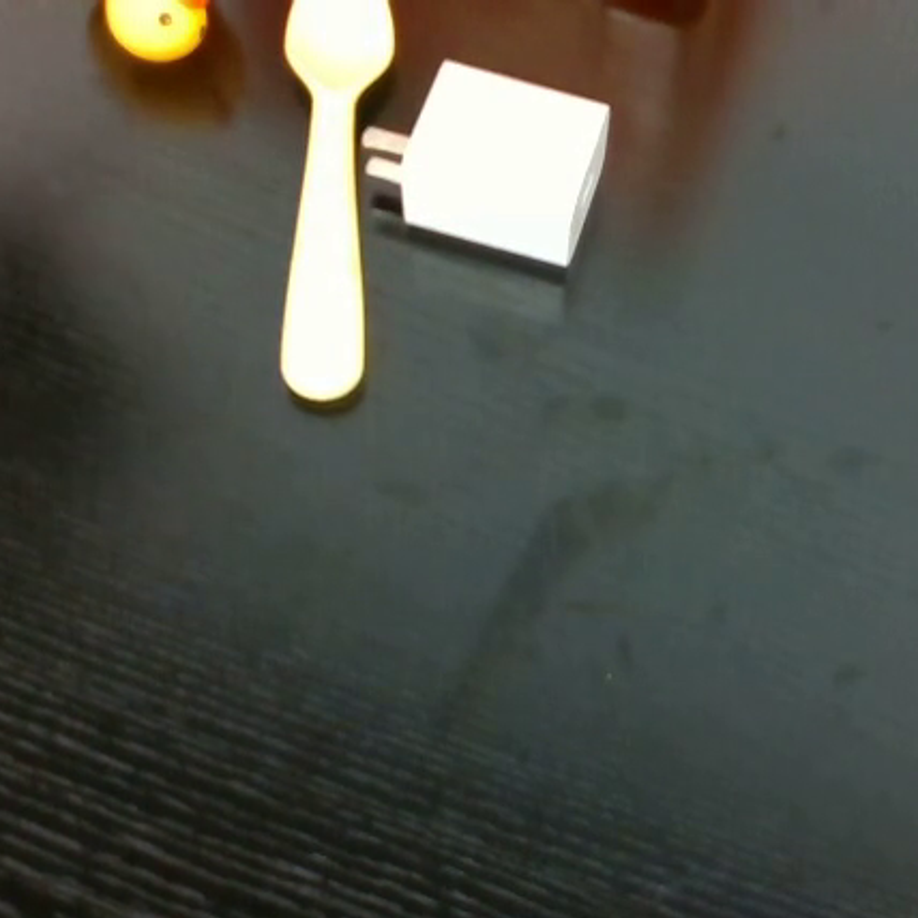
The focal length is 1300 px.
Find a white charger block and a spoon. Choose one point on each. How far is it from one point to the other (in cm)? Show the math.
White charger block: at (502, 155), depth ≈ 39.1 cm
Spoon: at (342, 41), depth ≈ 42.3 cm
Gap across the image ≈ 7.1 cm
Depth gap = 42.3 - 39.1 = 3.2 cm
Distance = √(gap across the image² + depth gap²) = √(7.1² + 3.2²) = 7.8 cm
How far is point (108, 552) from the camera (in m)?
0.349
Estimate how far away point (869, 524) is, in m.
0.387
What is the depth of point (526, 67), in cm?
44.6
